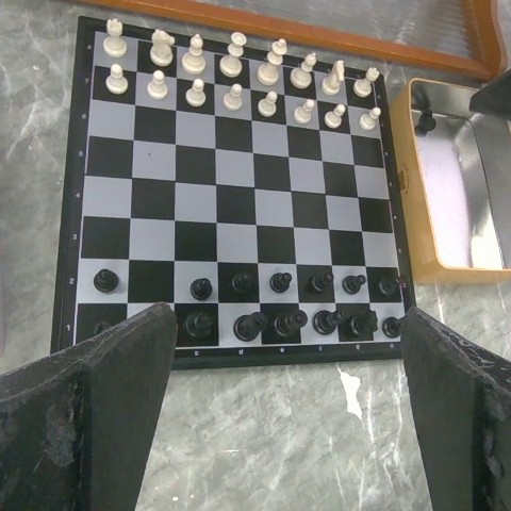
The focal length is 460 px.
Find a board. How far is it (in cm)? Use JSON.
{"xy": [214, 192], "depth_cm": 36.5}
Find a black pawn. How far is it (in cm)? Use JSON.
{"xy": [104, 279], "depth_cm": 31.3}
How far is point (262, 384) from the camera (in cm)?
35.1
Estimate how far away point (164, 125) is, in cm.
36.6
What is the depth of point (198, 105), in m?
0.38
